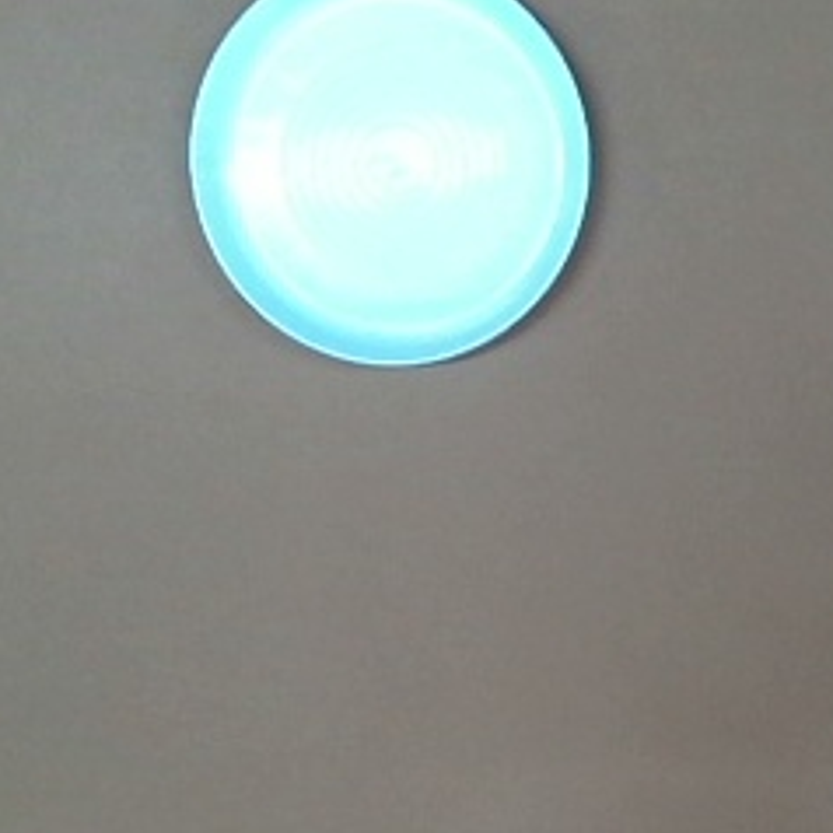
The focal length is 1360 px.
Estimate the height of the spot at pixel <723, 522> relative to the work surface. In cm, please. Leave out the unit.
0
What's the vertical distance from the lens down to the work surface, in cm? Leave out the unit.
65
